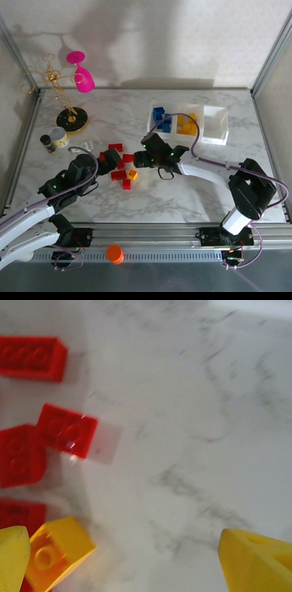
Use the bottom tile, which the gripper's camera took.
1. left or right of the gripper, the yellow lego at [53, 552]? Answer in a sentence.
Aligning the TCP with the yellow lego at [53, 552] requires a shift to the left.
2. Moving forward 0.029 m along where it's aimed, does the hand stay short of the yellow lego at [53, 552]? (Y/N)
Y
